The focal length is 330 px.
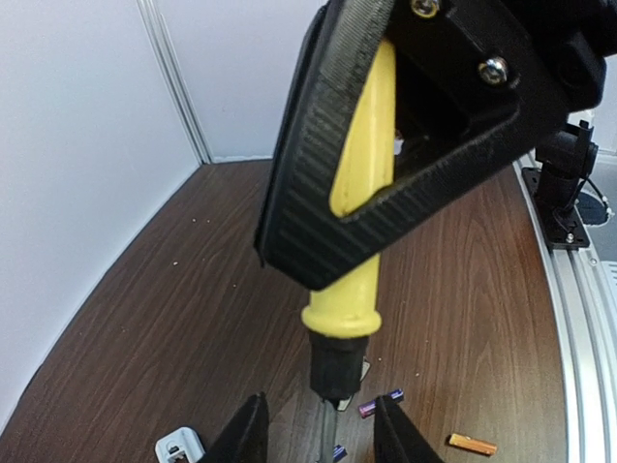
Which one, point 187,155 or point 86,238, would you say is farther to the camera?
point 187,155

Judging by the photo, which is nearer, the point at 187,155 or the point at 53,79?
the point at 53,79

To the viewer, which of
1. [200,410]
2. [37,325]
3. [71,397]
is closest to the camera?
[200,410]

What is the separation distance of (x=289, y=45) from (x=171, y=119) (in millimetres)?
337

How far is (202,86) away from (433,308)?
0.69 meters

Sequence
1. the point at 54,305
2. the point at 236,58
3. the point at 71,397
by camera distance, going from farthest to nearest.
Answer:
the point at 236,58 → the point at 54,305 → the point at 71,397

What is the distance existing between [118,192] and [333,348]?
0.65 m

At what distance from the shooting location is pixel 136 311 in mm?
437

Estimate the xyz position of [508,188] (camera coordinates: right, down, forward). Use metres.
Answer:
(0.328, -0.073, 0.465)

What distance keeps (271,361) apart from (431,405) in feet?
0.57

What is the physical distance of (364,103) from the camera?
0.07 m

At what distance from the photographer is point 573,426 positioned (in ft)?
0.63

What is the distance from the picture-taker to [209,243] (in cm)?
52.4

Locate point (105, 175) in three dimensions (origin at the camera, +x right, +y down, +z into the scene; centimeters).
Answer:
(-40.2, -11.2, 55.4)

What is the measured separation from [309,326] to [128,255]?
0.59 m

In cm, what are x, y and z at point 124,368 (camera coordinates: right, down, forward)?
(-24.5, 17.9, 35.9)

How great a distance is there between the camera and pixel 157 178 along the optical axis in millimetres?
684

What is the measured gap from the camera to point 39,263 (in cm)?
42.4

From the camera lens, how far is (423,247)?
413 mm

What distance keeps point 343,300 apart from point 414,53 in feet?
0.20

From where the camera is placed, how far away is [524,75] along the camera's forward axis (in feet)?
0.19

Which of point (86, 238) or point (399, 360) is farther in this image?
point (86, 238)

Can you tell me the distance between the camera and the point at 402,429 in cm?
6.8
